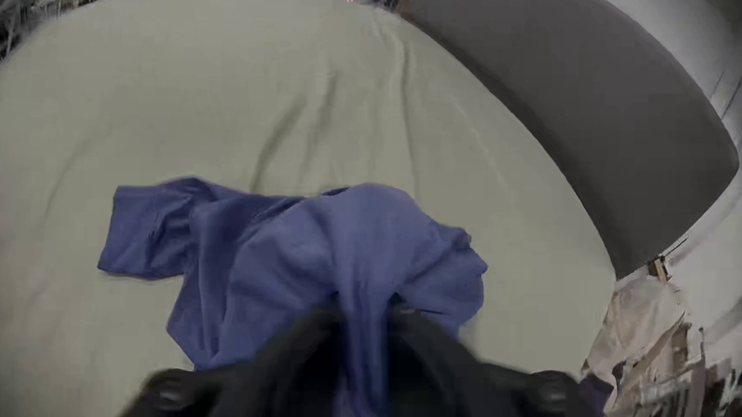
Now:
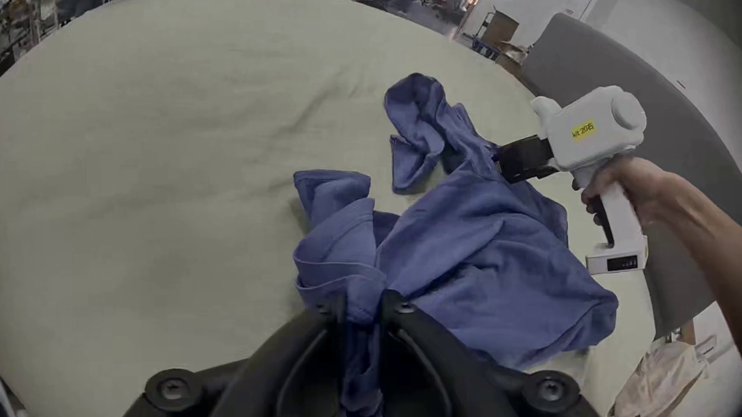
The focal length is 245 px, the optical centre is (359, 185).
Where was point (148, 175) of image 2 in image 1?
out of view
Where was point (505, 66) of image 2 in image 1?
[408, 9]
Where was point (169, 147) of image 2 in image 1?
out of view
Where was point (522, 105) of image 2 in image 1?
[396, 46]
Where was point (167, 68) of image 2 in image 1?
out of view
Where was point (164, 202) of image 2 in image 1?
out of view
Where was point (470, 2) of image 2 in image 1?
out of view
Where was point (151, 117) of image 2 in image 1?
out of view
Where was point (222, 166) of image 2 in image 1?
out of view
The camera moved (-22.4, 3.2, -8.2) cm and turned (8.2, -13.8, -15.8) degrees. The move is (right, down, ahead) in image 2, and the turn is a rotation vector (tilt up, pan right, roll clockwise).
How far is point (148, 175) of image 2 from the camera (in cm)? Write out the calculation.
Same point in image 1: out of view, so can't triangulate
Estimated depth ≈ 16.2 cm
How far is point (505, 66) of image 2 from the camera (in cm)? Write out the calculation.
Same point in image 1: (408, 9)
Lens distortion: too large to triangulate
Estimated depth ≈ 369.5 cm
